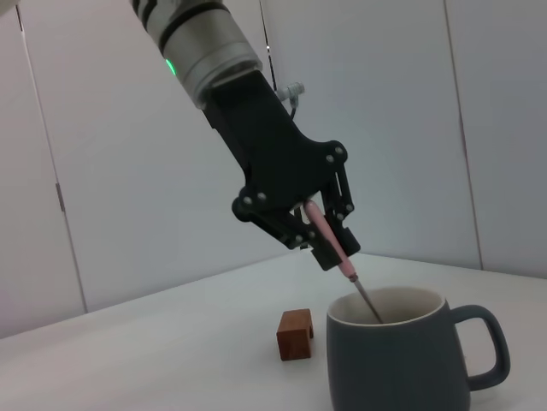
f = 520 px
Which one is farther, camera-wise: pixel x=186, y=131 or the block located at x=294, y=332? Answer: pixel x=186, y=131
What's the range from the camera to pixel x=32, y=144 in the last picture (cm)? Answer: 82.3 cm
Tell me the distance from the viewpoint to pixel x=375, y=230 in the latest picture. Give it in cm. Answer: 88.3 cm
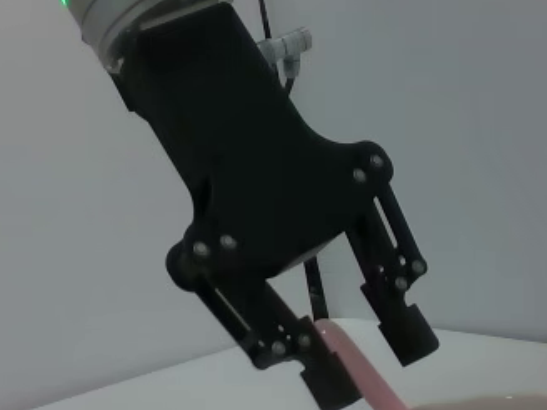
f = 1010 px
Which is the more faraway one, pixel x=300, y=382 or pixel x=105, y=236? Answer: pixel x=105, y=236
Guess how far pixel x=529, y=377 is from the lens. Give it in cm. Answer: 71.8 cm
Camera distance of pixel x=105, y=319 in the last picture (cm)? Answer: 94.1 cm
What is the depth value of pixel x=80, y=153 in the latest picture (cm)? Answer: 93.1 cm
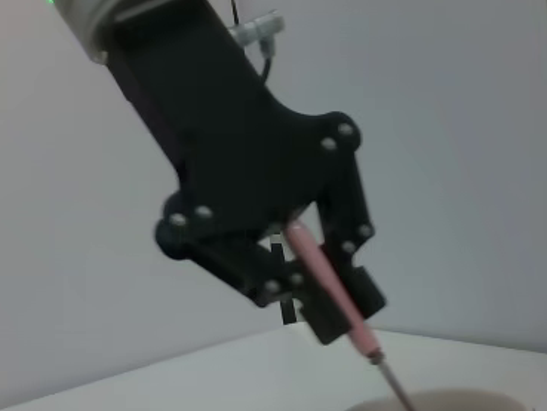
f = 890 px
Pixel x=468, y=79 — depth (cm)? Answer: 77.4 cm
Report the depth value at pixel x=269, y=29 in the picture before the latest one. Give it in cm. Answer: 103.8 cm
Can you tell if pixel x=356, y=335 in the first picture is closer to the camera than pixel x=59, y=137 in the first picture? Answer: yep
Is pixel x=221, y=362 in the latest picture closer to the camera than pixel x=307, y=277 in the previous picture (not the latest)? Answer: yep
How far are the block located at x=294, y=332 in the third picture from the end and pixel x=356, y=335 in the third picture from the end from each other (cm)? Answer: 18.7 cm
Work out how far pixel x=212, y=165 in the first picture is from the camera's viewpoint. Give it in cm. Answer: 95.7 cm
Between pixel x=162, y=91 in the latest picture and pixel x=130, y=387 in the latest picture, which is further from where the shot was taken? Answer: pixel x=130, y=387 in the latest picture
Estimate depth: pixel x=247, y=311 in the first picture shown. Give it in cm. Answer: 69.7 cm
